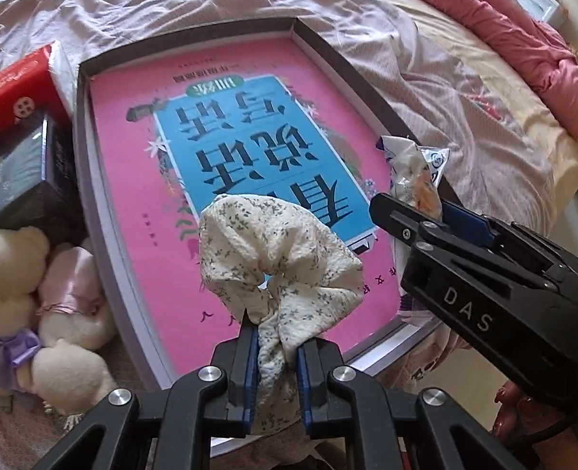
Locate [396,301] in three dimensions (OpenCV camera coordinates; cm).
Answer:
(7.1, 4.3, 18.2)

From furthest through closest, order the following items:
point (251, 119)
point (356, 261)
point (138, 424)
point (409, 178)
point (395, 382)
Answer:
point (251, 119) → point (395, 382) → point (409, 178) → point (356, 261) → point (138, 424)

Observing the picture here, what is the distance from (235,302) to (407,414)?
7.2 centimetres

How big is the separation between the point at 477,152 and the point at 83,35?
0.500m

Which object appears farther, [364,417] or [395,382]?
[395,382]

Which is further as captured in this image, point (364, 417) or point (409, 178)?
point (409, 178)

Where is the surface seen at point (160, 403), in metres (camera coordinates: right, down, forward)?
(-0.036, 0.047, 0.067)

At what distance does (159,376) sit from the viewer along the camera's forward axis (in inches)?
4.85

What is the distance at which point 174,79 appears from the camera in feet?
0.712

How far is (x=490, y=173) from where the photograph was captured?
262 mm

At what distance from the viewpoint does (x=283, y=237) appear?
0.107m

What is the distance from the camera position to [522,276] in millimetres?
86

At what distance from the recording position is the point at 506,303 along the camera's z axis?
0.070m

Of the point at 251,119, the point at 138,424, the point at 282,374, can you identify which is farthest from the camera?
the point at 251,119

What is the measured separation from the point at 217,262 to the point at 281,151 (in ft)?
0.409

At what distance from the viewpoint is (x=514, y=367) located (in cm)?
6.3

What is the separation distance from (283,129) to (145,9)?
0.297m

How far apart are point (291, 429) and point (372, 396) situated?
119 millimetres

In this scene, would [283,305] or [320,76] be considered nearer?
[283,305]

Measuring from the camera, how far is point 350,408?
0.224ft

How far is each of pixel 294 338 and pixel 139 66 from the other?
262 mm

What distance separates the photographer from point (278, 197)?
193 mm

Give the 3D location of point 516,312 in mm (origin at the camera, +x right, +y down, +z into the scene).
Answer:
(69, 22, 66)
